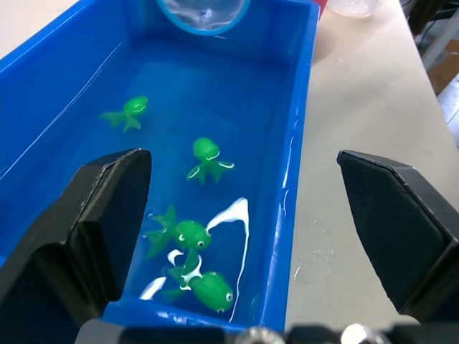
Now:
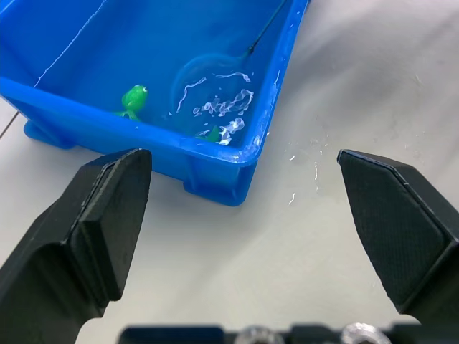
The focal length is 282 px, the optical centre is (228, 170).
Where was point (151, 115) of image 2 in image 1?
hidden
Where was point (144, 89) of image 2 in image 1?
hidden
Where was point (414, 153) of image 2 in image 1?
hidden
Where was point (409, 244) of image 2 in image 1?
on the gripper
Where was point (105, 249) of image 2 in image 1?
on the gripper
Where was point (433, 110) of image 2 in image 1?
hidden
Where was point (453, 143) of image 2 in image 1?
hidden
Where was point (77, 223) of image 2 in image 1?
on the gripper
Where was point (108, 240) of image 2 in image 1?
on the gripper
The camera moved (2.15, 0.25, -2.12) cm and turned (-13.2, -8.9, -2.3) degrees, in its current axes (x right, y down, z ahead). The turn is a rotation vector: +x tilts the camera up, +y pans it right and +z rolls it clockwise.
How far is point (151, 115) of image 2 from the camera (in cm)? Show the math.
In image 1: hidden, so can't triangulate
Estimated depth ≈ 23.5 cm
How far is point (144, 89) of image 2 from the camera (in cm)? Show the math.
In image 1: hidden, so can't triangulate
Estimated depth ≈ 22.2 cm
